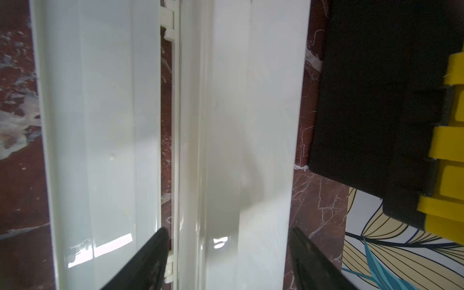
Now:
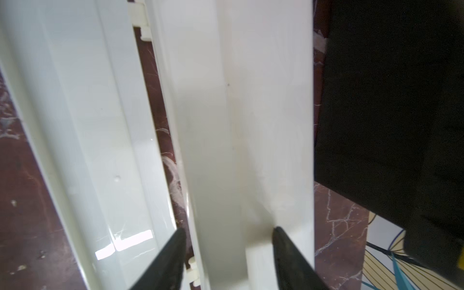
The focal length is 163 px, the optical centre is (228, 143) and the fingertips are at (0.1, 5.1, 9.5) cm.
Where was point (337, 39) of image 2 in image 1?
[330, 62]
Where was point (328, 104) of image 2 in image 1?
[322, 110]
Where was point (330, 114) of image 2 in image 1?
[323, 118]
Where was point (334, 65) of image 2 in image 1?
[327, 81]
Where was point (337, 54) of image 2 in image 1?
[329, 73]
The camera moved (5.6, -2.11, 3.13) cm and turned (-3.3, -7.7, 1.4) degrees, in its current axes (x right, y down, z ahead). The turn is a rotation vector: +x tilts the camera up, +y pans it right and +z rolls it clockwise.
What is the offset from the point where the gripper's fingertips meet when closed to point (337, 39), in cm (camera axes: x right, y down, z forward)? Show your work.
Match in image 1: (330, 62)
Lens distortion: small
Corrected for the turn = (330, 62) rotated by (3.3, 7.7, -1.4) degrees = (365, 38)
Shift in x = 365 - 337 = 28 px
Pixels from centre = 365 - 228 = 137 px
Depth = (focal length * move right - pixels from centre * move ahead) / shift = (163 * 5.6 - 137 * 3.13) / 28 = (912.8 - 428.81) / 28 = 483.99 / 28 = 17.3 cm
Right of the camera ~ 11.6 cm
Down from the camera ~ -10.2 cm
From the fingertips = (right, down, depth) - fingertips = (11.6, -10.2, 17.3) - (0.1, 5.1, 9.5) = (11.5, -15.3, 7.8) cm
Would the fingertips close on that exact spot? no
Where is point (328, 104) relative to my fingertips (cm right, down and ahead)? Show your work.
Match in image 1: (322, 110)
Lens distortion: small
Corrected for the turn = (322, 110) rotated by (3.3, 7.7, -1.4) degrees = (355, 94)
Shift in x = 355 - 328 = 27 px
Pixels from centre = 355 - 228 = 127 px
Depth = (focal length * move right - pixels from centre * move ahead) / shift = (163 * 5.6 - 127 * 3.13) / 27 = (912.8 - 397.51) / 27 = 515.29 / 27 = 19.1 cm
Right of the camera ~ 11.7 cm
Down from the camera ~ -4.3 cm
From the fingertips = (right, down, depth) - fingertips = (11.7, -4.3, 19.1) - (0.1, 5.1, 9.5) = (11.6, -9.4, 9.6) cm
Would the fingertips close on that exact spot? no
